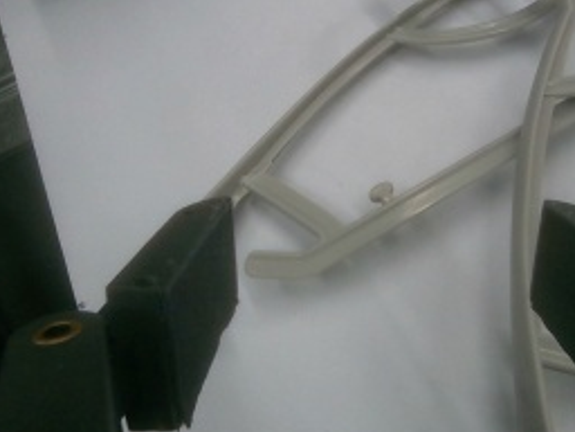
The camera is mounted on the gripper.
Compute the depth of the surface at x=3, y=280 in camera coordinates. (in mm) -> About 314 millimetres from the camera.
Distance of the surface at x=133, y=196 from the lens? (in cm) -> 24.0 centimetres from the camera.
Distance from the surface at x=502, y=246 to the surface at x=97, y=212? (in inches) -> The distance is about 7.2 inches.
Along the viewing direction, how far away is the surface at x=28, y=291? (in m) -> Looks like 0.306 metres.
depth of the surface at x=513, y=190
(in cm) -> About 18.3 centimetres from the camera.
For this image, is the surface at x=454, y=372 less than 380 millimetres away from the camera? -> Yep
